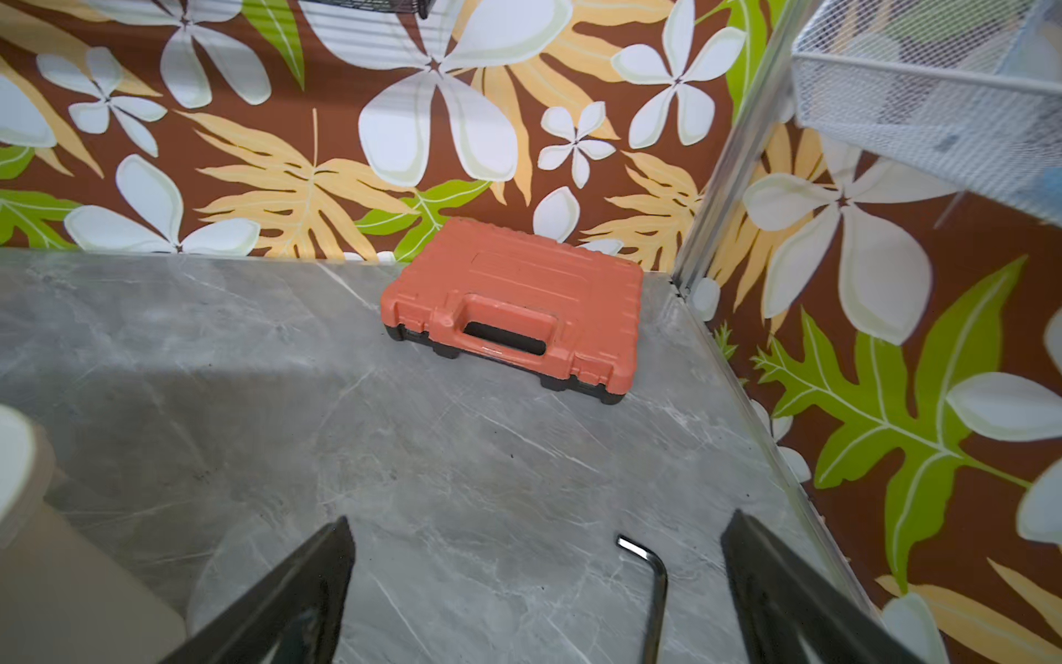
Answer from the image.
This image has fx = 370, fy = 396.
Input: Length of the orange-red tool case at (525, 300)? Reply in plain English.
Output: Approximately 0.260 m.
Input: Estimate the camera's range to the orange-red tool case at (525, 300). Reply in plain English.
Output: It's 0.396 m away.
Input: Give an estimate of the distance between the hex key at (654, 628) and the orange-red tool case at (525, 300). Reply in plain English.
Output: Approximately 0.277 m.
